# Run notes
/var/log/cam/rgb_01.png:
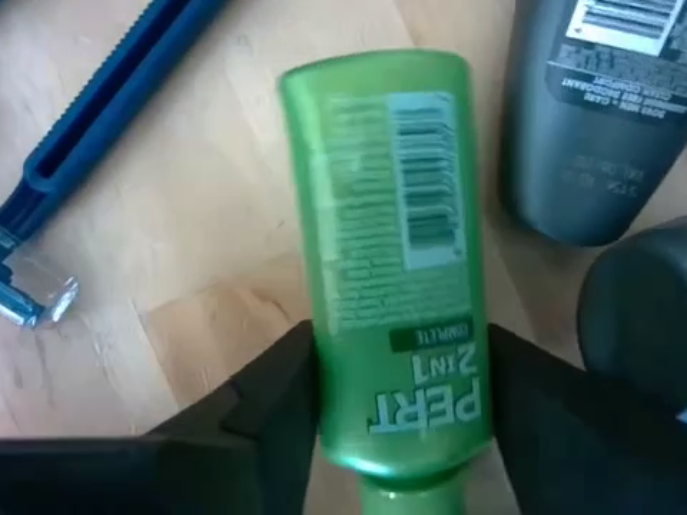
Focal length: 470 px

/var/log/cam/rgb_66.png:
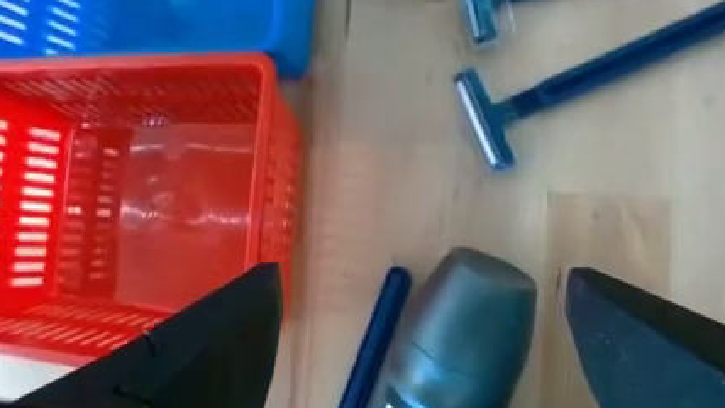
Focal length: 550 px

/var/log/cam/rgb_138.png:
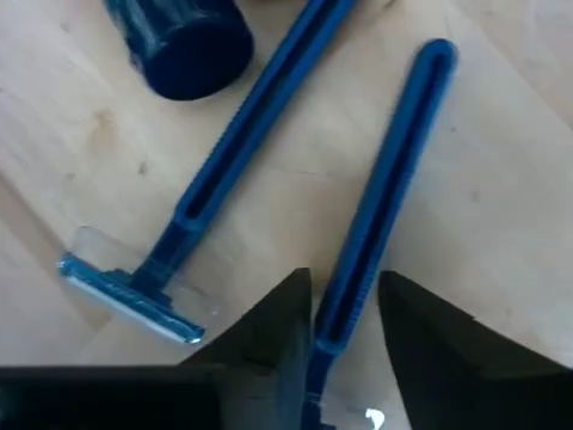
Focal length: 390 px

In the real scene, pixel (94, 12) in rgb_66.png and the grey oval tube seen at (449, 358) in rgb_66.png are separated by 24.4 centimeters, point to point.
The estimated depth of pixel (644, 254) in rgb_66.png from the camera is 19.9 centimeters.
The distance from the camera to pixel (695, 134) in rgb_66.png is 19.8 centimeters.
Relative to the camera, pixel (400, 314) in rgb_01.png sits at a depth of 8.1 centimeters.
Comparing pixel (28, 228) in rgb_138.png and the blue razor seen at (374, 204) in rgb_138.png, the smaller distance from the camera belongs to the blue razor seen at (374, 204) in rgb_138.png.
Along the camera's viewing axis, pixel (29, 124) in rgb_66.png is 25.9 centimeters out.
